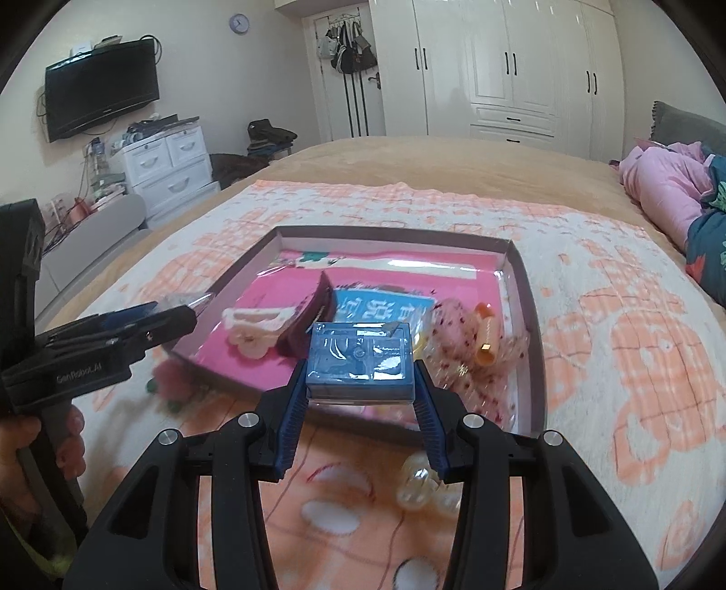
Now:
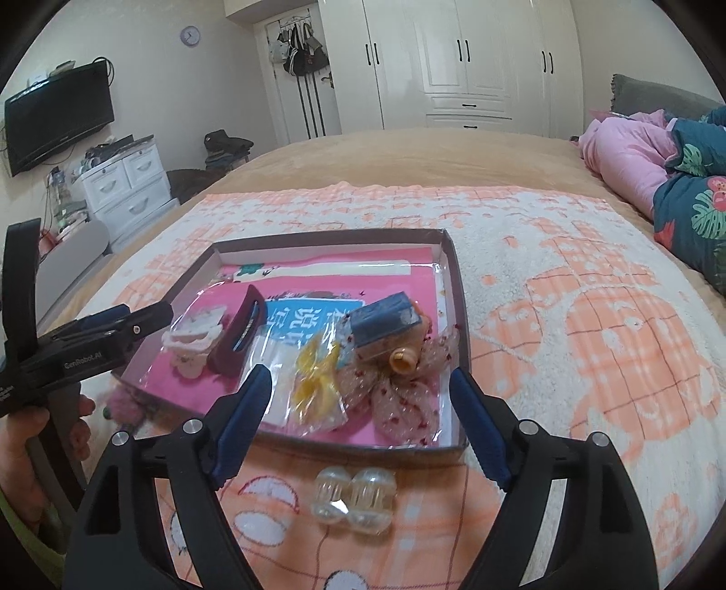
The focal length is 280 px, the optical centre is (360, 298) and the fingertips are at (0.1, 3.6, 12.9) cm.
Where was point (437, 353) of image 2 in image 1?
[510, 351]
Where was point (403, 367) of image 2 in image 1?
[488, 360]
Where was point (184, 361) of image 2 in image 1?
[249, 340]
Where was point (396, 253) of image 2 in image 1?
[463, 257]
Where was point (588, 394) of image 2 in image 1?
[628, 402]
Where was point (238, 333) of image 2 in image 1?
[311, 317]
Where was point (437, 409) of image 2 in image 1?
[514, 404]
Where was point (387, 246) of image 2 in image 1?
[455, 250]
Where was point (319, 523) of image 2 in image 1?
[398, 509]
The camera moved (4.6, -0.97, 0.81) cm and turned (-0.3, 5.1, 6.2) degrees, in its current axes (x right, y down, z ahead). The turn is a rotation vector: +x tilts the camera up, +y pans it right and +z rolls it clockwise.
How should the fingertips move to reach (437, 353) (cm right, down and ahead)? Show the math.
Same point in image 1: (510, 351)
Lens distortion: too large to triangulate
Depth ≈ 17.6 cm
Right of the camera ≈ 5.0 cm
Down from the camera ≈ 3.6 cm
Offset = (right, down, depth) - fingertips = (5.0, 3.6, 17.6) - (0.1, 3.6, 12.9) = (4.9, 0.0, 4.7) cm
If I closed now, would that point be between the fingertips? no
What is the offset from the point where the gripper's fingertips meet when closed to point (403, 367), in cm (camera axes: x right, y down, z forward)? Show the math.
Same point in image 1: (488, 360)
Lens distortion: too large to triangulate
Depth ≈ 17.0 cm
Right of the camera = (x - centre x) × depth / focal length = (403 - 360) × 17.0 / 280 = 2.6 cm
Down from the camera = (y - centre y) × depth / focal length = (367 - 298) × 17.0 / 280 = 4.2 cm
Offset = (right, down, depth) - fingertips = (2.6, 4.2, 17.0) - (0.1, 3.6, 12.9) = (2.5, 0.6, 4.1) cm
If I closed now, would that point be between the fingertips? no
